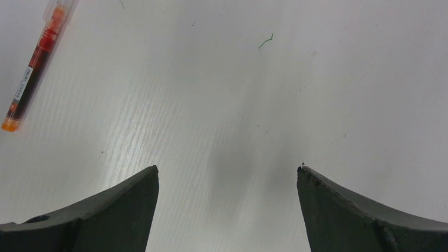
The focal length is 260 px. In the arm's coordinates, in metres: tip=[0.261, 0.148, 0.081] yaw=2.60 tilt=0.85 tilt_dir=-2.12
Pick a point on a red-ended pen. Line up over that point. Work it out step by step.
Red-ended pen: pixel (9, 124)
Going straight down, the gripper lands at: (227, 158)
Gap right in the picture: about -0.185 m
Gap up in the picture: about 0.030 m
Picture right, in the arm's axes = (cos(yaw), sin(yaw)) = (cos(2.60), sin(2.60)) = (-0.857, 0.516)
Picture up, in the arm's axes = (-sin(yaw), cos(yaw)) = (-0.516, -0.857)
Move = gap right * picture right + gap up * picture up = -0.185 * (-0.857, 0.516) + 0.030 * (-0.516, -0.857) = (0.143, -0.121) m
Goal = tip + move = (0.261, 0.148) + (0.143, -0.121) = (0.404, 0.027) m
Distance to move = sqrt(0.143^2 + (-0.121)^2) = 0.187 m
Lined up to begin with (within 0.02 m)? 0.187 >= 0.02, so no
